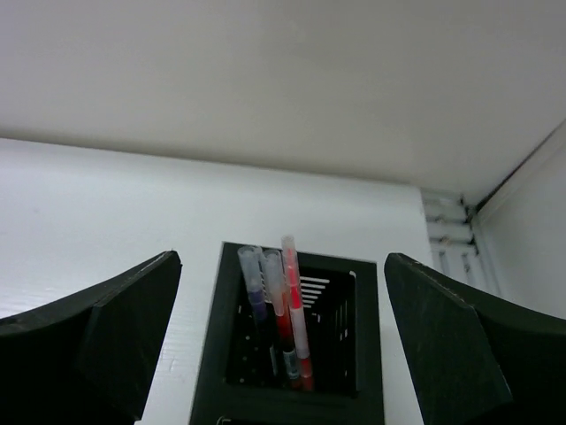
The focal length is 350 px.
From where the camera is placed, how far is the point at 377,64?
12.02 inches

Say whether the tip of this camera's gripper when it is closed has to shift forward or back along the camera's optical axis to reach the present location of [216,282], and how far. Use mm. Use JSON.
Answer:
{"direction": "forward", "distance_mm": 70}

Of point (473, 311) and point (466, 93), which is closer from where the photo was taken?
point (473, 311)

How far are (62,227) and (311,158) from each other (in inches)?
11.04

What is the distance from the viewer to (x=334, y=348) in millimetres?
252

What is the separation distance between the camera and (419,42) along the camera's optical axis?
11.25 inches

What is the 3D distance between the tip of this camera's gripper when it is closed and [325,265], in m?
0.090

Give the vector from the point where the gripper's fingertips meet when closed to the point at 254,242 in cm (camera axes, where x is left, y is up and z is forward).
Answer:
(2.8, -1.3, 22.7)

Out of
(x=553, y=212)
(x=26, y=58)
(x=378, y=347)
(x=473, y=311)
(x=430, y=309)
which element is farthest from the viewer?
(x=553, y=212)

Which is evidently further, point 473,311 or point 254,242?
point 254,242

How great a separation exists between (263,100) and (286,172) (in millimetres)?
107

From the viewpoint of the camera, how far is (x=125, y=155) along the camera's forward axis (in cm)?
41.1

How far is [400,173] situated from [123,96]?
32.6 centimetres

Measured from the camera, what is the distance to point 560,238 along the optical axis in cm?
35.6

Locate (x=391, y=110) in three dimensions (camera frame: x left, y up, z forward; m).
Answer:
(-0.112, 0.101, 0.349)

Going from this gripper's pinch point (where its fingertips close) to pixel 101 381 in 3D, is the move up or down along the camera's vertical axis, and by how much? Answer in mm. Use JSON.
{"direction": "down", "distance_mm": 23}

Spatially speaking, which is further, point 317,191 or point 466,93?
point 317,191

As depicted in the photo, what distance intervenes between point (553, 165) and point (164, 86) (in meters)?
0.415

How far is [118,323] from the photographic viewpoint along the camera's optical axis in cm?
9.8

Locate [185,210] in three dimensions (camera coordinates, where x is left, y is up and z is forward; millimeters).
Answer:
(104, 1, 384)

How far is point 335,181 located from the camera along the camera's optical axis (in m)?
0.432

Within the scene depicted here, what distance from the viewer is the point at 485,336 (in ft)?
0.245

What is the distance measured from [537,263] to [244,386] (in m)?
0.360

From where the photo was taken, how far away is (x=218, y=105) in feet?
1.160

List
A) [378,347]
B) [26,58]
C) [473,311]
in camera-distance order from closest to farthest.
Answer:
[473,311] → [378,347] → [26,58]

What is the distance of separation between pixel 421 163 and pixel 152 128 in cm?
31.4

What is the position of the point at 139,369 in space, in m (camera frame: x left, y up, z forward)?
(0.045, -0.051, 0.111)
